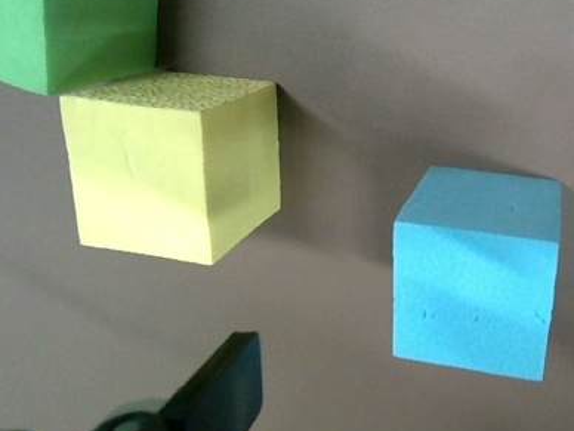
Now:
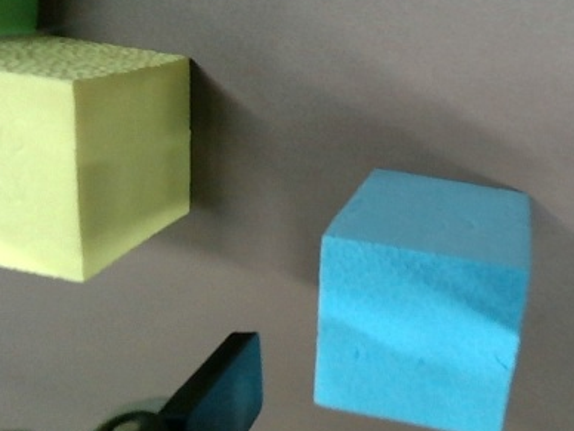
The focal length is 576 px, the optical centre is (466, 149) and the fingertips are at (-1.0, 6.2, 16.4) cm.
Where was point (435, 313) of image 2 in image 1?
[485, 279]
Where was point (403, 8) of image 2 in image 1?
[447, 31]
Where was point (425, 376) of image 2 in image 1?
[479, 331]
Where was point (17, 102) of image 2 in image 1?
[160, 130]
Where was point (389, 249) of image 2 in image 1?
[447, 230]
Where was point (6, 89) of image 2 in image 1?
[152, 120]
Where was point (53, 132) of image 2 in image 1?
[187, 151]
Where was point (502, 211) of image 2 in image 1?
[538, 196]
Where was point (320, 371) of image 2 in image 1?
[397, 328]
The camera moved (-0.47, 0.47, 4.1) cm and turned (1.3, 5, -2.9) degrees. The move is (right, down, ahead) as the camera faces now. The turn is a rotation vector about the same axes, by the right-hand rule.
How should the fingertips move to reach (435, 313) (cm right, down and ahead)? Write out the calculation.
In image 1: (485, 279)
Lens distortion: small
With the camera's turn undone = (485, 279) rotated by (-1.3, -5, 2.9) degrees = (428, 293)
Shift in y = 293 - 313 = -20 px
Pixels from centre = 293 - 149 = 144 px
Depth = (focal length * move down - pixels from centre * move ahead) / shift = (576 * 0.47 - 144 * 4.1) / (-20) = (270.72 - 590.4) / (-20) = -319.68 / (-20) = 16.0 cm
Right of the camera = (x - centre x) * depth / focal length = (435 - 466) * 16.0 / 576 = -0.9 cm
Down from the camera = (y - centre y) * depth / focal length = (313 - 149) * 16.0 / 576 = 4.6 cm
From the fingertips = (right, down, depth) - fingertips = (-0.9, 4.6, 16.0) - (-1.0, 6.2, 16.4) = (0.1, -1.6, -0.4) cm
Between the fingers? maybe
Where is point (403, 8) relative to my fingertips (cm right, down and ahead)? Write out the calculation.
In image 1: (447, 31)
Lens distortion: small
With the camera's turn undone = (447, 31) rotated by (-1.3, -5, 2.9) degrees = (402, 42)
Shift in y = 42 - 8 = 34 px
Pixels from centre = 42 - 149 = -107 px
Depth = (focal length * move down - pixels from centre * move ahead) / shift = (576 * 0.47 - (-107) * 4.1) / 34 = (270.72 - (-438.7)) / 34 = 709.42 / 34 = 20.9 cm
Right of the camera = (x - centre x) * depth / focal length = (403 - 466) * 20.9 / 576 = -2.3 cm
Down from the camera = (y - centre y) * depth / focal length = (8 - 149) * 20.9 / 576 = -5.1 cm
From the fingertips = (right, down, depth) - fingertips = (-2.3, -5.1, 20.9) - (-1.0, 6.2, 16.4) = (-1.3, -11.3, 4.5) cm
Between the fingers? no
